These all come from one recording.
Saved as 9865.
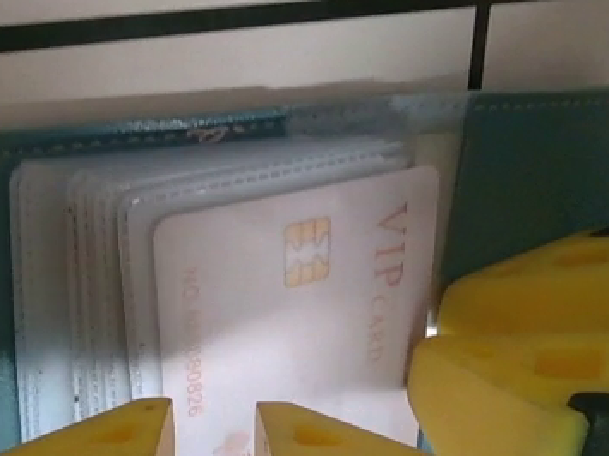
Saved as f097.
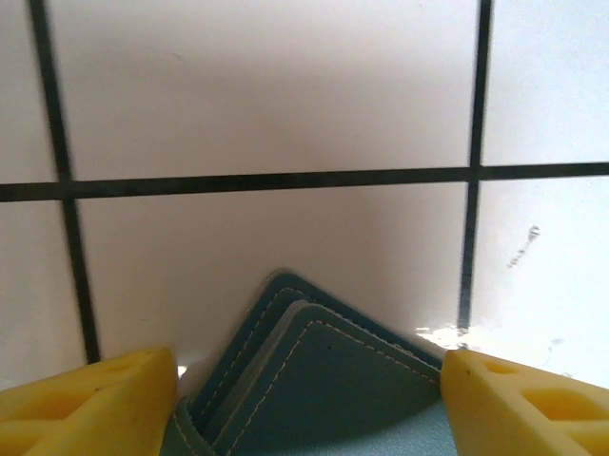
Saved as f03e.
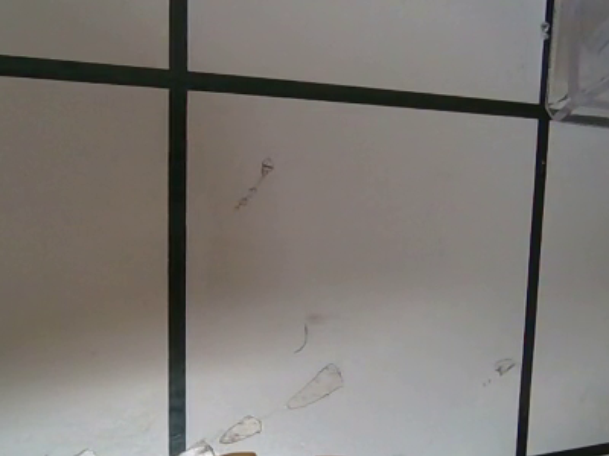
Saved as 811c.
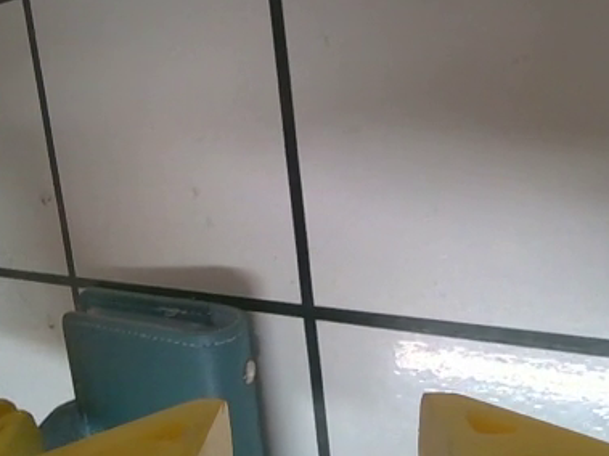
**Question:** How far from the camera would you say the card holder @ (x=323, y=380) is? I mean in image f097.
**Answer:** approx. 9.1 cm

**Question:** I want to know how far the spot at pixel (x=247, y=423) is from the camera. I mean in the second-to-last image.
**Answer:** approx. 13.9 cm

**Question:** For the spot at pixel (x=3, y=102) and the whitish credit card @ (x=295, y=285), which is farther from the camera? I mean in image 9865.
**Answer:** the whitish credit card @ (x=295, y=285)

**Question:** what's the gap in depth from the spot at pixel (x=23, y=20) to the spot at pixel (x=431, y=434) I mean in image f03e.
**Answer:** approx. 4.4 cm

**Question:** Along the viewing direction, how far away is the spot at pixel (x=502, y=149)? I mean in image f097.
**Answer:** approx. 10.0 cm

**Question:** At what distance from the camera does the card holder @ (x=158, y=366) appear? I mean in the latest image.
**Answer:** approx. 18.0 cm

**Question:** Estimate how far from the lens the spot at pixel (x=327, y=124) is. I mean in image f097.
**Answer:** approx. 9.0 cm

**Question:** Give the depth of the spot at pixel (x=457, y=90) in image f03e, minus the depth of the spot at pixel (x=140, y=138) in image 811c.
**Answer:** -3.5 cm

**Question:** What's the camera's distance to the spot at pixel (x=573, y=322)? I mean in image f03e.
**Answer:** approx. 17.7 cm

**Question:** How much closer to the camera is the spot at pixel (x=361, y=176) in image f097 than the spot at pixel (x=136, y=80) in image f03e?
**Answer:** 3.1 cm

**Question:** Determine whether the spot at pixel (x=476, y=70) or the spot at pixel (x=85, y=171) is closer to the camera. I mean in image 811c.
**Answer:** the spot at pixel (x=476, y=70)

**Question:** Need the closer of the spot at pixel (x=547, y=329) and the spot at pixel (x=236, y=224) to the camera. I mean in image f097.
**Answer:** the spot at pixel (x=236, y=224)

